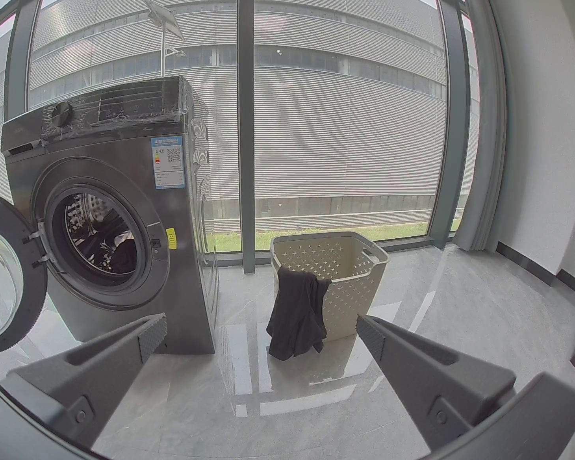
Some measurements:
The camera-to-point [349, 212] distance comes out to 1284 mm.
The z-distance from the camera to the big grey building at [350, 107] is 1011 mm.
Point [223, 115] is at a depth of 874 mm.
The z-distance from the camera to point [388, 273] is 1185 mm.
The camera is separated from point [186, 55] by 703 mm.
